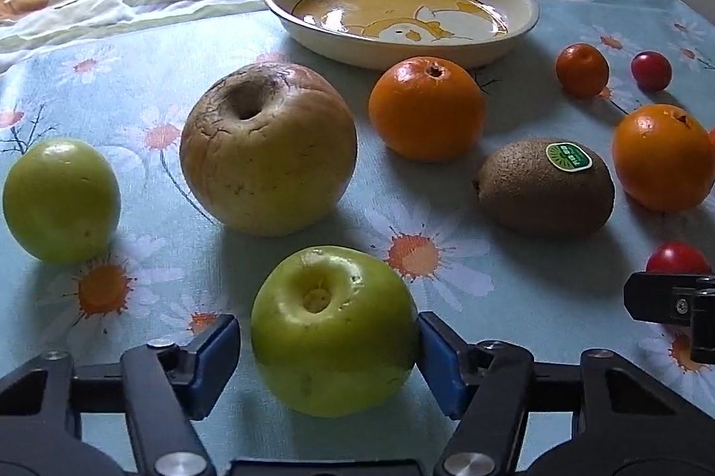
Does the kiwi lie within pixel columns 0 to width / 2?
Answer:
No.
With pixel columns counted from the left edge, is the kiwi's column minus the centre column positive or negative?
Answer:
Positive.
